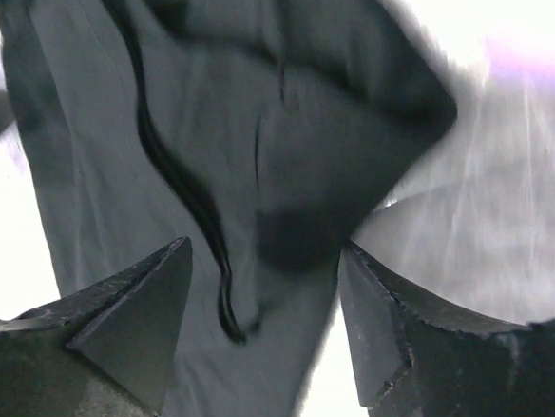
For the log: distance between the spot at (2, 258) and the spot at (146, 287), in mm? Leave out the unit.
Answer: 488
For the log: distance between the spot at (521, 410) and the spot at (375, 62), in mm? Leave out the unit.
Answer: 98
For the log: distance between the spot at (57, 126) and the spot at (538, 112), in mm? Leave out the unit.
Answer: 265
